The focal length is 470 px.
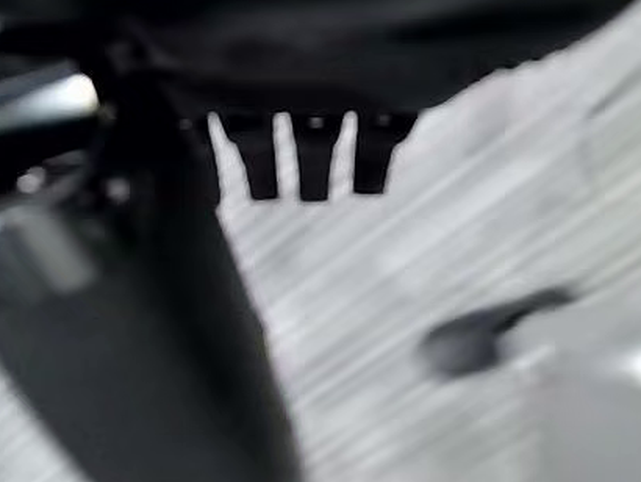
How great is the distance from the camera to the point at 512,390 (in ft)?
1.938

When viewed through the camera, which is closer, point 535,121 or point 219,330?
point 219,330

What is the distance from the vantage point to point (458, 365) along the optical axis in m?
0.580

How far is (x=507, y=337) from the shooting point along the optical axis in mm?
538

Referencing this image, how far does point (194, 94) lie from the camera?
0.246ft

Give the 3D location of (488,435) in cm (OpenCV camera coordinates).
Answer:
(20.6, 23.8, 60.6)

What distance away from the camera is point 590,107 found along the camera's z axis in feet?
1.732

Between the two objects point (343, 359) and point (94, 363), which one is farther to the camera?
point (343, 359)

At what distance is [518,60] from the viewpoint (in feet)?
0.211

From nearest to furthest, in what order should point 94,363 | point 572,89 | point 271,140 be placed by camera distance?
point 94,363 < point 271,140 < point 572,89

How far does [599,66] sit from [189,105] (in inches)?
22.59

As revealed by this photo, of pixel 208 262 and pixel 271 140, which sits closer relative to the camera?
pixel 208 262

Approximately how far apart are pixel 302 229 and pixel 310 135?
48.0cm

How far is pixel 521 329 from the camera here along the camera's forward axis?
1.727 feet

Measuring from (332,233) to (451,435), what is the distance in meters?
0.294

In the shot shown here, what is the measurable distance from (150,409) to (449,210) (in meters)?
0.549

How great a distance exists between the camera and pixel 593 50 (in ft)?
1.701

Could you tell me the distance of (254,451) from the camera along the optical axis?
0.078 m

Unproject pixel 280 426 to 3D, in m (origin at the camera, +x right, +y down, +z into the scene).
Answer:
(-0.007, 0.033, 0.087)

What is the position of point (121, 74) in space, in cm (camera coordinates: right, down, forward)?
(-2.7, -2.2, 6.1)

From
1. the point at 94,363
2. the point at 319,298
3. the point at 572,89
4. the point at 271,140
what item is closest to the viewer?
the point at 94,363

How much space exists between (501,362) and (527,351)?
0.207ft

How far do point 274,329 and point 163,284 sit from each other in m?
0.614
